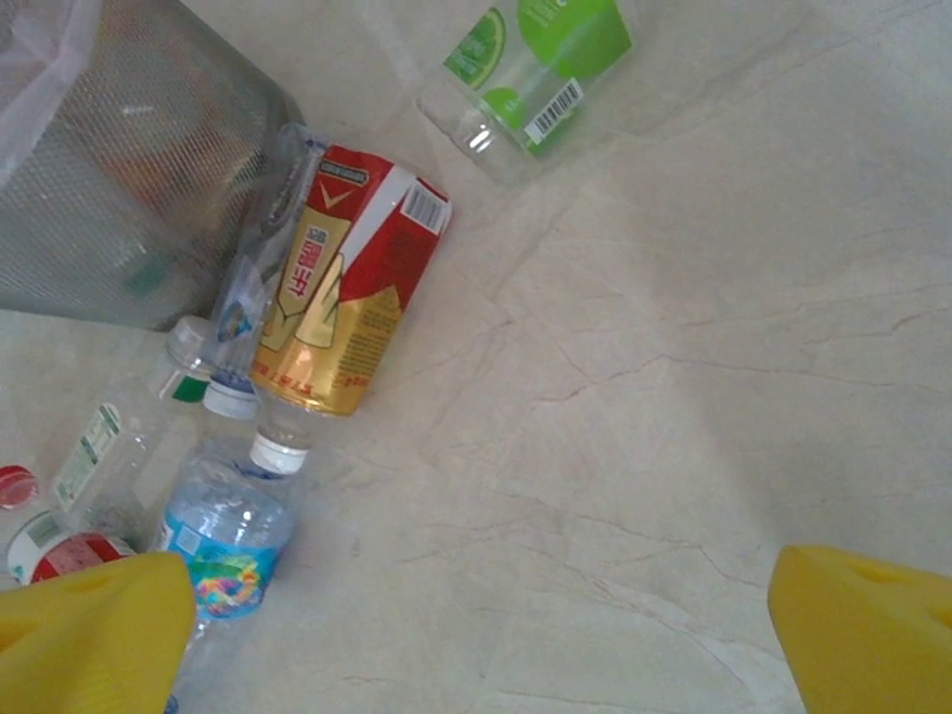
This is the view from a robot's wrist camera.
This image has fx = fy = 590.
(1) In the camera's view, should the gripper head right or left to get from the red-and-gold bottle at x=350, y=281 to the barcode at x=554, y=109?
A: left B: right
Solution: B
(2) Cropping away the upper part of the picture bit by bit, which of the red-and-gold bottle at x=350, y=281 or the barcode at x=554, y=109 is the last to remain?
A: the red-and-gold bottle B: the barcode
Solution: A
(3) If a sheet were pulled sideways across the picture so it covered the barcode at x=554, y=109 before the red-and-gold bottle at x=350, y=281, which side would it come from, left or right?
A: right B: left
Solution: A
